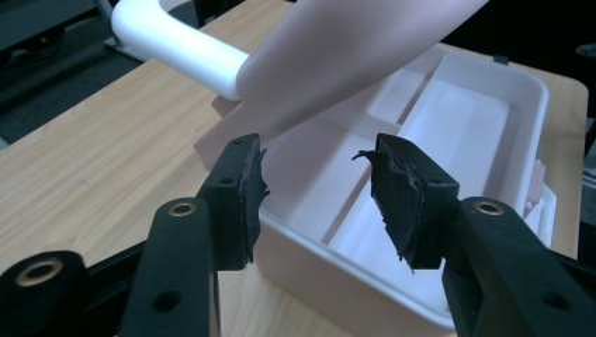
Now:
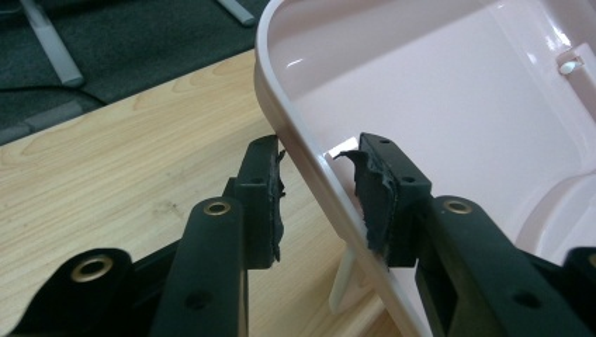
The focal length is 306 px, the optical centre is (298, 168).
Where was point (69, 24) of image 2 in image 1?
[3, 121]
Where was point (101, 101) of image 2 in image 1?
hidden
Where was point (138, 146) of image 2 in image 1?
[50, 155]
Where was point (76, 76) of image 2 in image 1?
hidden
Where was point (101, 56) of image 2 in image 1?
hidden
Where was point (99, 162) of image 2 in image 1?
[21, 172]
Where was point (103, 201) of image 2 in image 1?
[29, 193]
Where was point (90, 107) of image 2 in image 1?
hidden
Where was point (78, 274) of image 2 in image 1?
on the gripper
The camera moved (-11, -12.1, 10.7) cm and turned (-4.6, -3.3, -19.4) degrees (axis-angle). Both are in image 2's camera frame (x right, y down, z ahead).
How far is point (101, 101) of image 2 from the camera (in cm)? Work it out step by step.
Match in image 1: hidden, so can't triangulate
Depth by eye ≈ 110.7 cm
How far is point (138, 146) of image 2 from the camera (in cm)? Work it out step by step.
Match in image 1: (50, 155)
Lens distortion: small
With the camera's turn undone = (50, 155) rotated by (4.6, 3.3, 19.4) degrees = (95, 55)
Shift in y = 55 - 146 = -91 px
Pixels from centre = 55 - 168 = -113 px
Depth = (focal length × move down - pixels from centre × move ahead) / shift = (306 × (-12.1) - (-113) × 10.7) / (-91) = (-3702.6 - (-1209.1)) / (-91) = -2493.5 / (-91) = 27.4 cm
